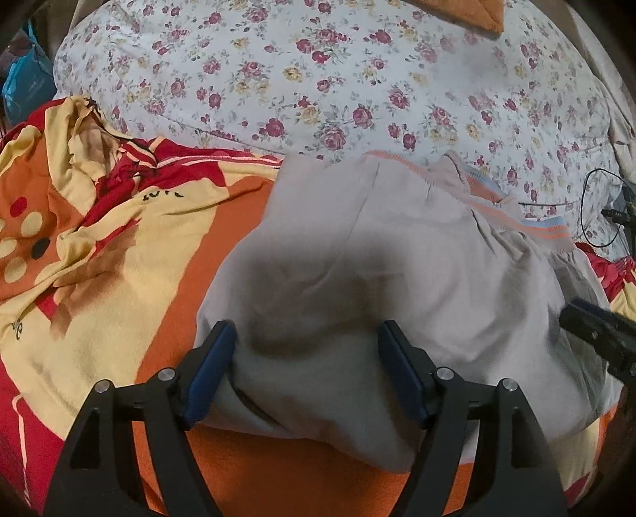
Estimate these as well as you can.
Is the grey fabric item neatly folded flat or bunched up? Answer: The grey fabric is loosely bunched up, with creases across it.
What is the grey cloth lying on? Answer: A colourful patterned blanket or cloth
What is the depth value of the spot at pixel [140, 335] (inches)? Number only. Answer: 4.6
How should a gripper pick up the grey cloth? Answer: Pinch a raised fold and lift gently
